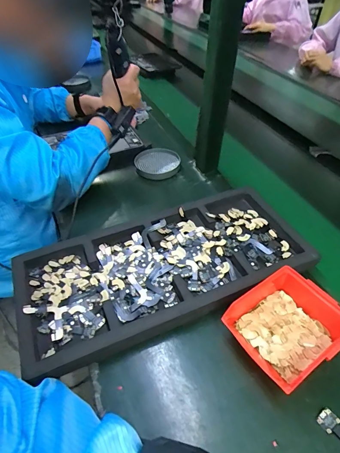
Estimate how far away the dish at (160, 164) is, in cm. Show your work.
Edges: (133, 164), (180, 164)
Real size across the view: about 12.2 cm
Apparent size = 180 - 133 = 47 px
Focal length: about 300 px
Distance from the camera = focal length * real size / apparent size = 300 * 12.2 / 47 = 77.9 cm
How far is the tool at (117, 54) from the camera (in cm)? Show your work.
Edges: (110, 22), (123, 76)
Real size across the view: about 12.2 cm
Apparent size = sqrt((123 - 110)^2 + (76 - 22)^2) = 56 px
Distance from the camera = focal length * real size / apparent size = 300 * 12.2 / 56 = 65.4 cm
